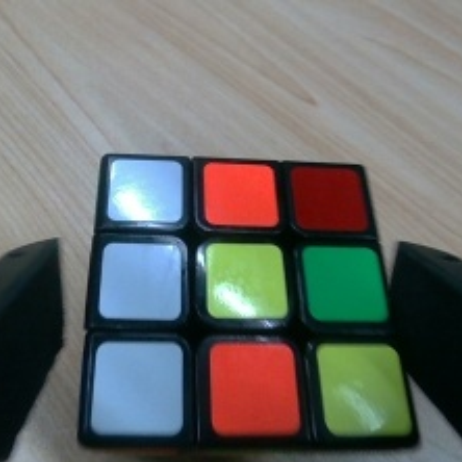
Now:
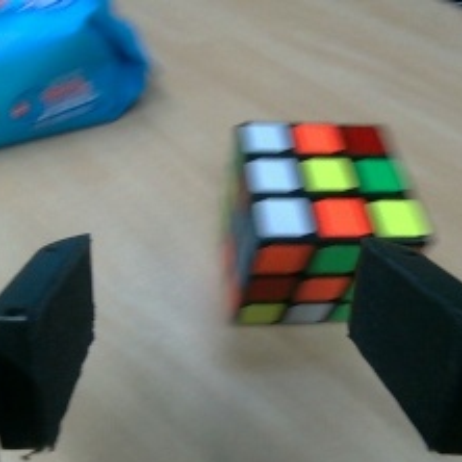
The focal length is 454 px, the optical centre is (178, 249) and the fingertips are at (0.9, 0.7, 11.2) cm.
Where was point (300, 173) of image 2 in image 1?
[190, 274]
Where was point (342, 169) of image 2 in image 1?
[264, 274]
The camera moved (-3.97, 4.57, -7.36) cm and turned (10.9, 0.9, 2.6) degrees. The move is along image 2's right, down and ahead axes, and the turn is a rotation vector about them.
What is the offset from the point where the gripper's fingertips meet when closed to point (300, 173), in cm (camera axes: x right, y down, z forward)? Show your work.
Match in image 1: (190, 274)
Lens distortion: small
With the camera's turn undone = (190, 274) rotated by (-10.9, -0.9, -2.6) degrees = (186, 362)
Disparity in y = 362 - 173 = 189 px
Pixels from centre = 362 - 249 = 113 px
Depth = (focal length * move down - pixels from centre * move ahead) / disparity = (454 * 4.57 - 113 * (-7.36)) / 189 = (2074.78 - (-831.68)) / 189 = 2906.46 / 189 = 15.4 cm
Right of the camera = (x - centre x) * depth / focal length = (300 - 178) * 15.4 / 454 = 4.1 cm
Down from the camera = (y - centre y) * depth / focal length = (173 - 249) * 15.4 / 454 = -2.6 cm
From the fingertips = (right, down, depth) - fingertips = (4.1, -2.6, 15.4) - (0.9, 0.7, 11.2) = (3.2, -3.3, 4.2) cm
Would the fingertips close on that exact spot? no
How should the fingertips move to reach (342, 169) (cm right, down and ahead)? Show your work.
Match in image 1: (264, 274)
Lens distortion: small
With the camera's turn undone = (264, 274) rotated by (-10.9, -0.9, -2.6) degrees = (262, 358)
Disparity in y = 358 - 169 = 189 px
Pixels from centre = 358 - 249 = 109 px
Depth = (focal length * move down - pixels from centre * move ahead) / disparity = (454 * 4.57 - 109 * (-7.36)) / 189 = (2074.78 - (-802.24)) / 189 = 2877.02 / 189 = 15.2 cm
Right of the camera = (x - centre x) * depth / focal length = (342 - 178) * 15.2 / 454 = 5.5 cm
Down from the camera = (y - centre y) * depth / focal length = (169 - 249) * 15.2 / 454 = -2.7 cm
From the fingertips = (right, down, depth) - fingertips = (5.5, -2.7, 15.2) - (0.9, 0.7, 11.2) = (4.6, -3.4, 4.0) cm
Would the fingertips close on that exact spot? no
